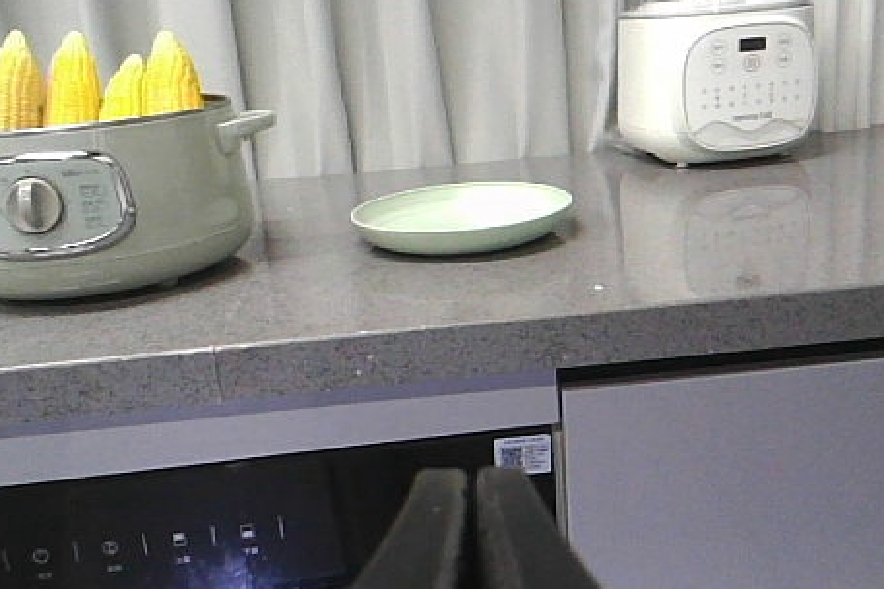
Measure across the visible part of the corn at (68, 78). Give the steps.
Real size ~ 4.2 cm
Endpoints: (49, 78), (99, 78)
Size in pixels = 99 - 49 = 50 px
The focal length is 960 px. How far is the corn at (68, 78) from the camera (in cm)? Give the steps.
Depth = focal length * real size / size in pixels = 960 * 4.2 / 50 = 80.6 cm
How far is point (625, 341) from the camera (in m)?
0.657
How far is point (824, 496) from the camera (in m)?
0.720
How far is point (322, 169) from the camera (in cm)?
125.1
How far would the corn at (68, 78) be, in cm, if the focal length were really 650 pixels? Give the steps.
Depth = focal length * real size / size in pixels = 650 * 4.2 / 50 = 54.6 cm
